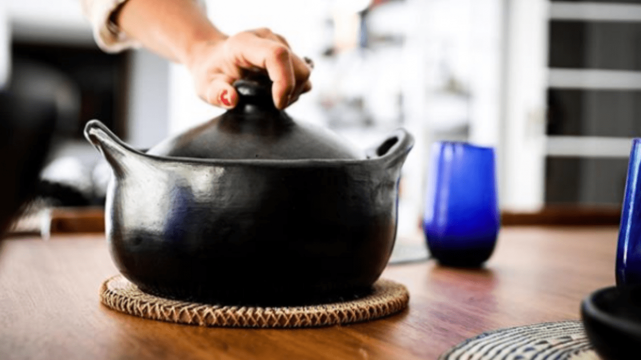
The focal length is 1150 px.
The camera sees the woven trivet @ (254, 316) at a depth of 893 millimetres.
The estimated depth of pixel (251, 189) from the camera is 901 millimetres.
The pot lid sits 959 millimetres from the camera.
As for the black ceramic dish @ (252, 209) and the blue glass tumbler @ (461, 204), the farther away is the blue glass tumbler.
Measured from the camera, pixel (365, 238) is 940 millimetres away.
Measured in 3D, the distance from the black ceramic dish @ (252, 209) to the pot lid @ (257, 133) is 86 millimetres.
